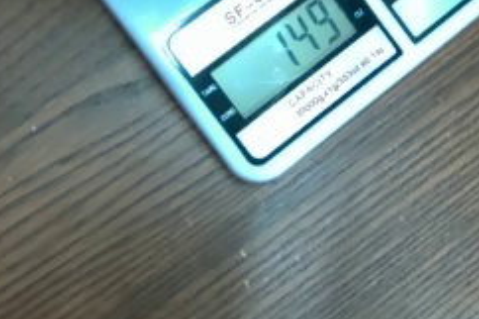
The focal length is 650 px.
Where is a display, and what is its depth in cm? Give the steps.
Location: (313, 28)
Edges: (226, 96), (341, 9)
Apparent span = √((341 - 226)² + (96 - 9)²) = 144 px
Actual span ≈ 5.2 cm
Distance = focal length · actual span / apparent span = 650 · 5.2 / 144 = 23.5 cm
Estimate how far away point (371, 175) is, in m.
0.240
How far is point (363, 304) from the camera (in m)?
0.232
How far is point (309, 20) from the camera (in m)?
0.228
